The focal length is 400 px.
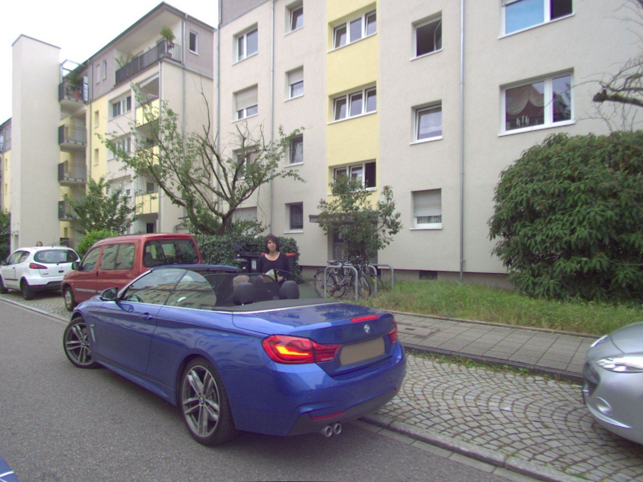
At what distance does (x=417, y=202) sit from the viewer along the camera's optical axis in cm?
1360

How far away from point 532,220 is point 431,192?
349 cm

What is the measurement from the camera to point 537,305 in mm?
7212

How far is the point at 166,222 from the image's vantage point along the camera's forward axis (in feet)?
75.3

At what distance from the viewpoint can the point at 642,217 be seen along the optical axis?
297 inches

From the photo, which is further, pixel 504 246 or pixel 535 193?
pixel 504 246

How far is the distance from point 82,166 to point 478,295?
33.0 m

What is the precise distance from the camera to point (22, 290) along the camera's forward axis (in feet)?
36.9

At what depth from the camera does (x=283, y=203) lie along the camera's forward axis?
55.5ft

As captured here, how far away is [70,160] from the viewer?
31.5 metres

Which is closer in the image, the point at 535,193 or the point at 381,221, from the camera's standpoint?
the point at 535,193

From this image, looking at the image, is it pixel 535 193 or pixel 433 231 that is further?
pixel 433 231

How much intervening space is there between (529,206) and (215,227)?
11.1 metres

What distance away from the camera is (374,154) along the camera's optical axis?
46.9ft

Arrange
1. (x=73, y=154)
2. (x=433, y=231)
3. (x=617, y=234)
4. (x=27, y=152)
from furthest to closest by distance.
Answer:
(x=73, y=154)
(x=27, y=152)
(x=433, y=231)
(x=617, y=234)

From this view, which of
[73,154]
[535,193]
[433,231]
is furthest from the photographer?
[73,154]

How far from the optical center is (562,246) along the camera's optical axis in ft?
26.4

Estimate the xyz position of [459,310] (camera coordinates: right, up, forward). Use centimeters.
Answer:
(265, -129, 794)

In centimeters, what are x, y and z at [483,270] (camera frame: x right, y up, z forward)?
(470, -84, 1214)

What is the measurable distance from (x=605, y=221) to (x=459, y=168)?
5.52 m

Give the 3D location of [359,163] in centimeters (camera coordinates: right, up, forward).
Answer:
(138, 279, 1500)

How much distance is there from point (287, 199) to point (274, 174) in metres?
1.39

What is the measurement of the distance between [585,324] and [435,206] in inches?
278
